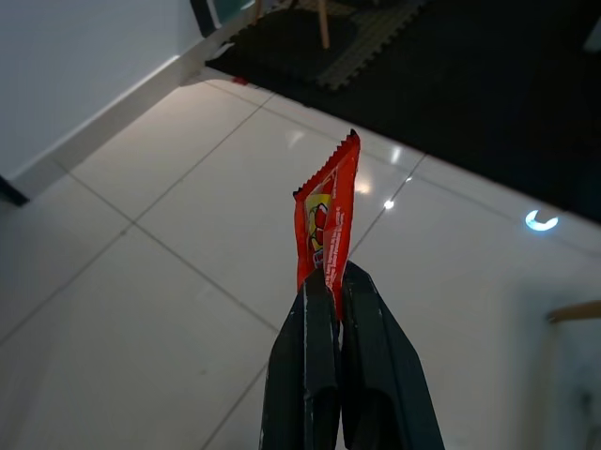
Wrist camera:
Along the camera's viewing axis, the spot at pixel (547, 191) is 0.953m out.
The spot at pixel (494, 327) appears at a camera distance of 0.825m.
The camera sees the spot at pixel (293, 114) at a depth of 1.210m.
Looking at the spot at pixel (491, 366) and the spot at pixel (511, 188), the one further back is the spot at pixel (511, 188).
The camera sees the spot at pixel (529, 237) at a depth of 0.894m.
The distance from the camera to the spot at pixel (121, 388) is 0.821m.
